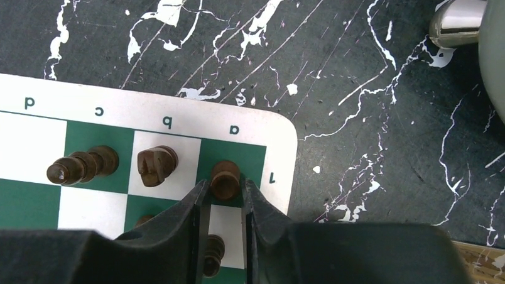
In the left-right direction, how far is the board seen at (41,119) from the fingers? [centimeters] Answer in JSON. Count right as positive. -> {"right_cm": -10}
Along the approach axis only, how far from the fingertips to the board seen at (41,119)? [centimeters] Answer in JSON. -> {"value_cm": 3}
